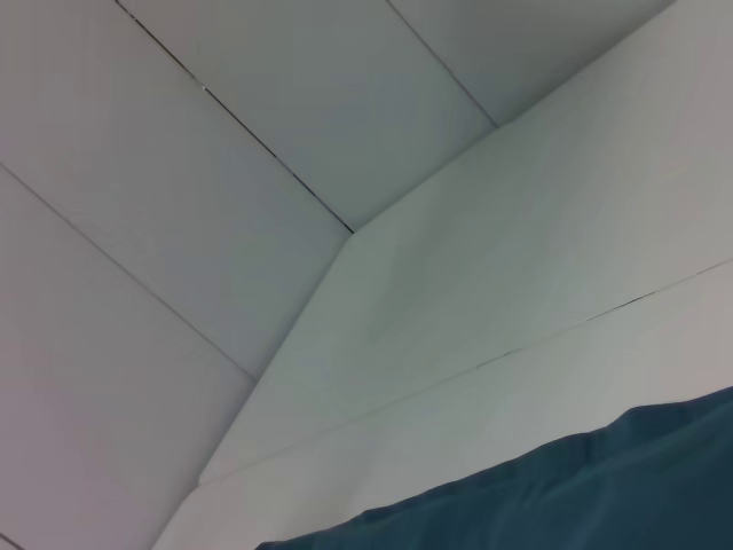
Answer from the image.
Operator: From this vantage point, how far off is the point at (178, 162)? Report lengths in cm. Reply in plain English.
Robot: The camera is 116.1 centimetres from the point at (178, 162).
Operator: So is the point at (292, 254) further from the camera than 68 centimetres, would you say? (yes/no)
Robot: yes
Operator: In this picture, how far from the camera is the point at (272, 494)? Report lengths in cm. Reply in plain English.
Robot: Its depth is about 73.4 centimetres.
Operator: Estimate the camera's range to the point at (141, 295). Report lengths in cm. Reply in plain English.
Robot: Close to 104.3 centimetres.
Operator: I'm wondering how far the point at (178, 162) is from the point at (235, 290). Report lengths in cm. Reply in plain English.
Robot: Close to 23.6 centimetres.
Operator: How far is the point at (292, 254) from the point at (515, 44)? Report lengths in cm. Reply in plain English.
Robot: approx 51.4 centimetres
